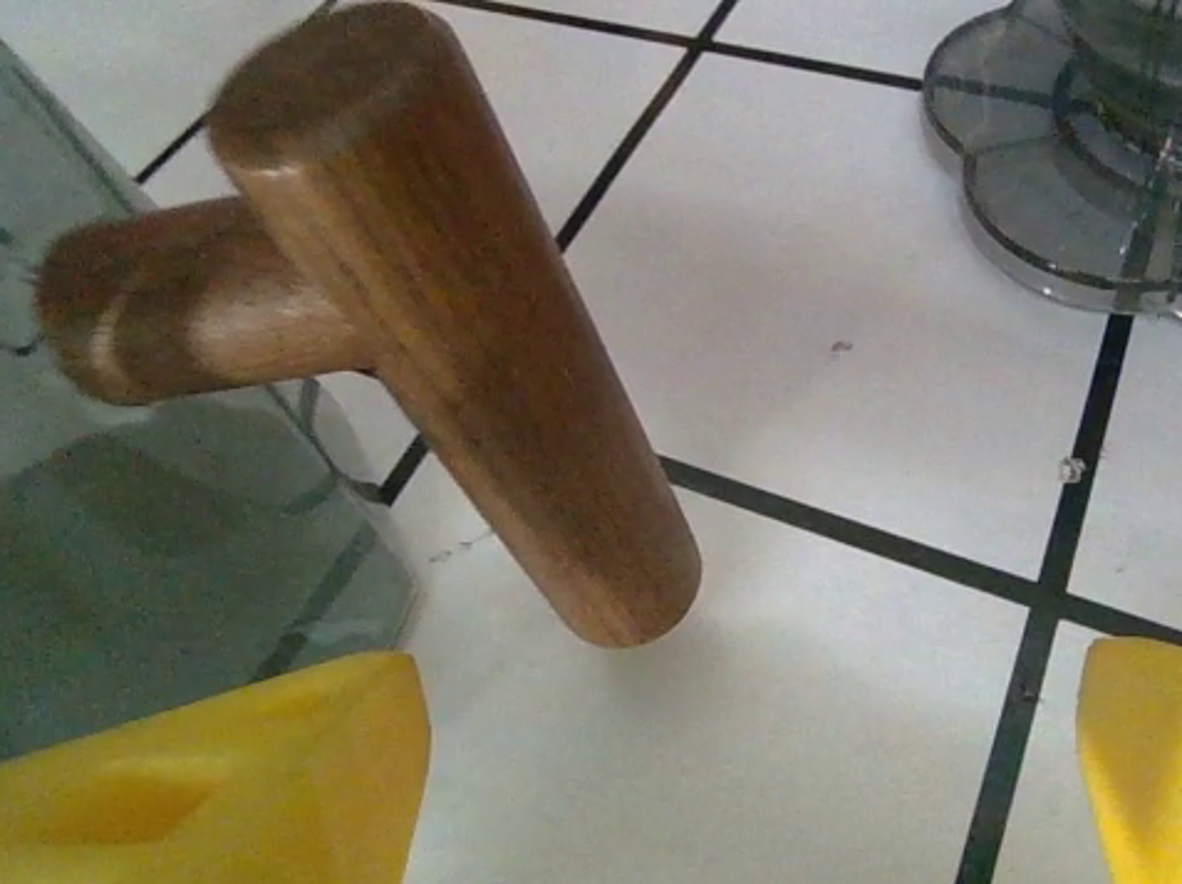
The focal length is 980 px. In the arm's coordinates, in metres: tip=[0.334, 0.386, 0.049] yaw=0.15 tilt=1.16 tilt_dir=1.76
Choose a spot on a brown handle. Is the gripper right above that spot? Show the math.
Brown handle: at (355, 130)
Where the gripper would land: (779, 809)
Gap right in the image ≈ -0.019 m
Gap up in the image ≈ 0.019 m
Image right, in the arm's axes = (cos(yaw), sin(yaw)) = (cos(0.15), sin(0.15)) = (0.989, 0.149)
Image up, in the arm's axes = (-sin(yaw), cos(yaw)) = (-0.149, 0.989)
Move = gap right × image right + gap up × image up = -0.019 × (0.989, 0.149) + 0.019 × (-0.149, 0.989) = (-0.022, 0.016) m
New position = tip + move = (0.334, 0.386) + (-0.022, 0.016) = (0.312, 0.402) m
Distance to move = √((-0.022)² + 0.016²) = 0.027 m
Lined up (within 0.02 m)? 0.027 ≥ 0.02, so no
